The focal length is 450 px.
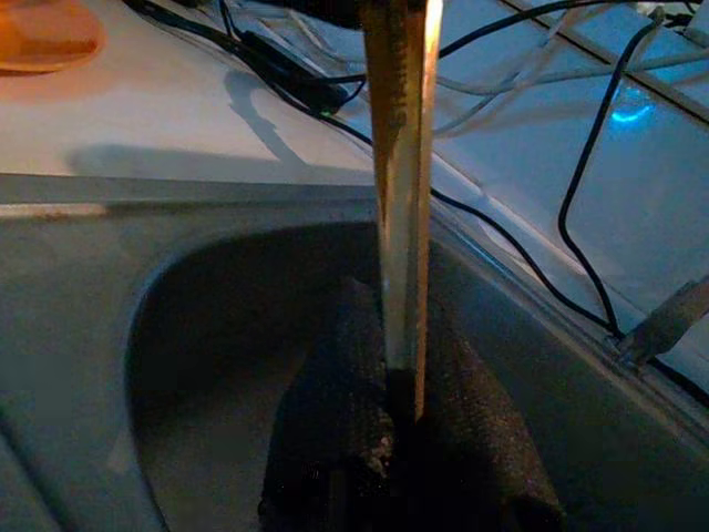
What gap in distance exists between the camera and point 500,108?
1.518ft

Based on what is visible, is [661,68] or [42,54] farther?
[661,68]

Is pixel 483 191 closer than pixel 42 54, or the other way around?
pixel 42 54

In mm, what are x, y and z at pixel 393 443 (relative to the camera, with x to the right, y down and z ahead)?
(6, 25, 61)

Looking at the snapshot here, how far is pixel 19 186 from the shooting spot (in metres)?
0.162

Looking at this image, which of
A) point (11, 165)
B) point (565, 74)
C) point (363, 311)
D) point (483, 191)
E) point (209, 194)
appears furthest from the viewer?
point (483, 191)

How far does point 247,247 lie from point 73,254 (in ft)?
0.303

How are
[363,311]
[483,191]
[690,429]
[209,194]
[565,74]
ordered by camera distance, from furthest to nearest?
[483,191] → [565,74] → [690,429] → [209,194] → [363,311]

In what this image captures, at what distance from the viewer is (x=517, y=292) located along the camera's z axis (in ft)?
1.317

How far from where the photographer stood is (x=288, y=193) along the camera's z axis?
0.294 metres

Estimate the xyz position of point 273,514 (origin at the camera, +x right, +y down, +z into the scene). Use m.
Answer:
(-0.010, 0.033, 0.057)

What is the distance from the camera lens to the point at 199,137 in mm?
295

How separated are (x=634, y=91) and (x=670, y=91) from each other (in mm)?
28

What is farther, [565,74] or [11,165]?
[565,74]

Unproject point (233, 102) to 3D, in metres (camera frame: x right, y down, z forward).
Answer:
(-0.107, -0.140, 0.392)

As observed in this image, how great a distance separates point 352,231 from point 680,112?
1.040 feet

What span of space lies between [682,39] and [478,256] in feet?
0.799

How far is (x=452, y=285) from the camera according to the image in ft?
1.350

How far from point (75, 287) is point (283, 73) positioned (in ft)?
1.372

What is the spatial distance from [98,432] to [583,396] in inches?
14.93

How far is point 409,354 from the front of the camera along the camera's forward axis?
2.50 inches

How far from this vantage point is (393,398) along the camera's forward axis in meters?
0.065

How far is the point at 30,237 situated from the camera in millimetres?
148
